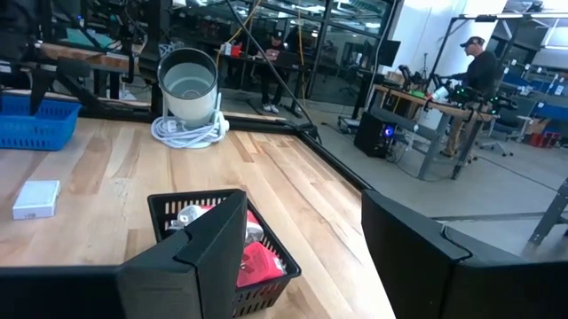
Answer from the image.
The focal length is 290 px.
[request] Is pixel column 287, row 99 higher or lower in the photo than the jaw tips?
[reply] Higher
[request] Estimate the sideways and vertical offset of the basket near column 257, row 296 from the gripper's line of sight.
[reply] Left: 1.3 in and down: 5.8 in
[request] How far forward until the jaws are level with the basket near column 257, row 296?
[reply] 3.9 in
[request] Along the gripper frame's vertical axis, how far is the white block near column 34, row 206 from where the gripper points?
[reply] Down: 4.2 in
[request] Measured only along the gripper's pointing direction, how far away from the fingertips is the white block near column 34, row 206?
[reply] 7.3 in
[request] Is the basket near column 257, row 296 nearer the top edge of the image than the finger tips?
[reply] No
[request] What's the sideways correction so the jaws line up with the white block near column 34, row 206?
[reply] Left: 11.5 in
